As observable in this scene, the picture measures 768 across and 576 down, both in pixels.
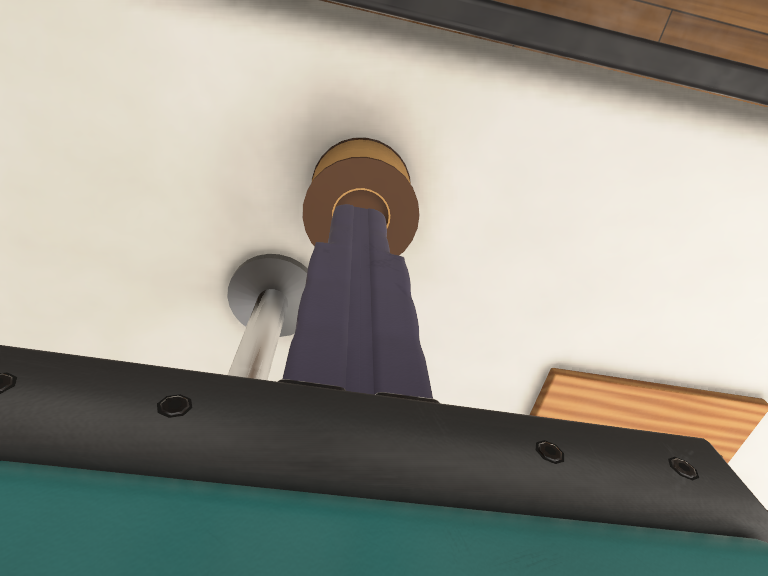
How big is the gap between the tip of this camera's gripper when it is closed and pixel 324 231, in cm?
9.4

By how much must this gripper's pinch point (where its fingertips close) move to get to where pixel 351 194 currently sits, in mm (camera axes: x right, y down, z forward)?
(-8, -33, 83)

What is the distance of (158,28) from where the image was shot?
0.293 metres

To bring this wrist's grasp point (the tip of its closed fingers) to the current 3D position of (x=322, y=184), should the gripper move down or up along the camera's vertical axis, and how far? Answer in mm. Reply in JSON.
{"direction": "up", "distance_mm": 38}

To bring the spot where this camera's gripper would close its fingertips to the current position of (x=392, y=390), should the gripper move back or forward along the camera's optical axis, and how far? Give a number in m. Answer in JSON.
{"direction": "back", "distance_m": 0.108}

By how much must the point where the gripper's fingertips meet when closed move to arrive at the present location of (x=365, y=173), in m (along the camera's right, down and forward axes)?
(0.001, -0.044, 0.074)

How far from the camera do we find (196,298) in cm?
38.3

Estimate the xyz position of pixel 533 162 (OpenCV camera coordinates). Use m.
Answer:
(0.107, -0.090, 0.342)

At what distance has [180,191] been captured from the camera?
0.342 meters

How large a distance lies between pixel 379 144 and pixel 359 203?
0.190ft

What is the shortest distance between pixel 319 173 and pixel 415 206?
0.061 metres

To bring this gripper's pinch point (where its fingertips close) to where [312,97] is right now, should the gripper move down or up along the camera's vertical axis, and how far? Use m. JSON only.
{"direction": "up", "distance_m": 0.102}

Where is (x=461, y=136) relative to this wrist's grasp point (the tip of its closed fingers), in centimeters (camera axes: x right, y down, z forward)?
(6.6, -8.1, 12.4)

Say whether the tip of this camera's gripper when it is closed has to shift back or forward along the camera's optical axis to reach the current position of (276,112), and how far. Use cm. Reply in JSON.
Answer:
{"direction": "forward", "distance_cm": 11.2}

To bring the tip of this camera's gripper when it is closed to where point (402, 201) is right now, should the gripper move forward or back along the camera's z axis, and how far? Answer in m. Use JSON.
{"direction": "forward", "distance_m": 0.083}

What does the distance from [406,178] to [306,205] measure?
62 mm

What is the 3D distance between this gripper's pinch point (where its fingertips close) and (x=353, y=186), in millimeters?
86

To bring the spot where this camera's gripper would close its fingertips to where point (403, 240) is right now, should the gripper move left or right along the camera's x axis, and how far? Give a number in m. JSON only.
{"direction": "right", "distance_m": 0.025}

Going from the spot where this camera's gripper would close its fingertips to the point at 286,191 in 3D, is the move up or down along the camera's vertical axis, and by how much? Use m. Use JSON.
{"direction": "up", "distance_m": 0.046}

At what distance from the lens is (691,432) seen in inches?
18.15
